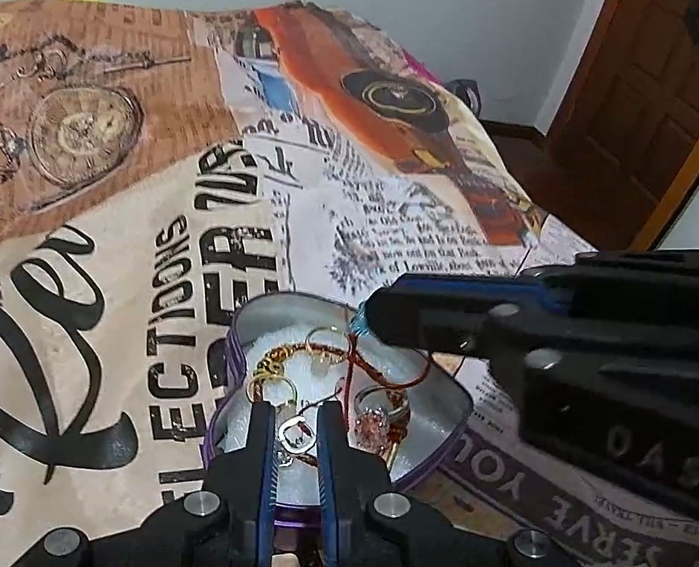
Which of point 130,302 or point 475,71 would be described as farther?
point 475,71

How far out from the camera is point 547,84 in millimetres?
1954

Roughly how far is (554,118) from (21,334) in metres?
2.326

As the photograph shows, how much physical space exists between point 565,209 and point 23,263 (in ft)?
6.308

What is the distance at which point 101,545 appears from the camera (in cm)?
6.3

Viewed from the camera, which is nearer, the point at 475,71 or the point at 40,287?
the point at 40,287

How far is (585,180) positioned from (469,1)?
97.4 cm

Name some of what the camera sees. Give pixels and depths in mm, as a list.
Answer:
- bed (39, 284): 202 mm
- heart-shaped tin (429, 418): 170 mm

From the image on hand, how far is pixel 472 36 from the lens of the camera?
1601 millimetres

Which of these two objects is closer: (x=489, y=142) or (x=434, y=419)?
(x=434, y=419)

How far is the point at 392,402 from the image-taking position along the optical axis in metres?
0.175

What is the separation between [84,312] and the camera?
20.9cm

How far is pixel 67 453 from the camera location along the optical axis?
0.494ft

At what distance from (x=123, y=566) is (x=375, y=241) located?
0.786ft

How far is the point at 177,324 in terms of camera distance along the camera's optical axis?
0.638 ft

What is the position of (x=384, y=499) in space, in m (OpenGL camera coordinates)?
(0.007, -0.041, -0.079)

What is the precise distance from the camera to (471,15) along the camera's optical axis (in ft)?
4.990

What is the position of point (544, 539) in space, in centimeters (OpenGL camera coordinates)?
(3.6, -4.5, -6.7)
